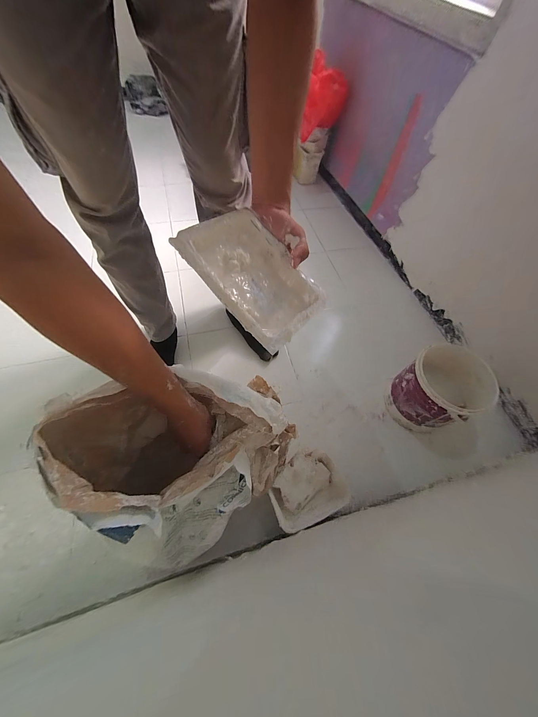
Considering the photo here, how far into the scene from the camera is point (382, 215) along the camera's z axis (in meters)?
1.118

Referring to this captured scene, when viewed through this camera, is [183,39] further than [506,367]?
No

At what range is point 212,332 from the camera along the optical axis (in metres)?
0.887

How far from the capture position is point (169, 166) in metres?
1.404

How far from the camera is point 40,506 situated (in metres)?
0.615

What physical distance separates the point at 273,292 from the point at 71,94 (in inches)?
14.83

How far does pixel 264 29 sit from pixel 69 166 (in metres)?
0.338

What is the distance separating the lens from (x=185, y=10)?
1.133 ft

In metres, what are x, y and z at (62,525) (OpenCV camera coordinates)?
(-0.476, 0.385, 0.590)

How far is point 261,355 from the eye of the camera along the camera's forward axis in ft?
2.698

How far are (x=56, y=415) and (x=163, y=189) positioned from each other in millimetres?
1521

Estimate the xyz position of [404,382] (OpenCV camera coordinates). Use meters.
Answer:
(0.381, 0.067, 0.721)

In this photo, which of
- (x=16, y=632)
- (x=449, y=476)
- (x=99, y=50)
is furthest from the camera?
(x=449, y=476)

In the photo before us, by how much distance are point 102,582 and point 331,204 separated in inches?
69.89

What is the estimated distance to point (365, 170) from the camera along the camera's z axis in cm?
113.3

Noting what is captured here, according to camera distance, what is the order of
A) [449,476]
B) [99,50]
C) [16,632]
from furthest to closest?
[449,476] → [16,632] → [99,50]

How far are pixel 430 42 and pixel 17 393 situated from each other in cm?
163.4

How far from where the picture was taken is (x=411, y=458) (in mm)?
739

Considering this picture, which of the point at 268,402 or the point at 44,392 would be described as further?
the point at 44,392

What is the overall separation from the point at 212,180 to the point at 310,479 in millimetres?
703

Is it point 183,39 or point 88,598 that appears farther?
point 88,598

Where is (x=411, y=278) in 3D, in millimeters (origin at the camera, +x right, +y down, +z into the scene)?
(609, -341, 1097)

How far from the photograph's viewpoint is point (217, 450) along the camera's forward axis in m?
0.408
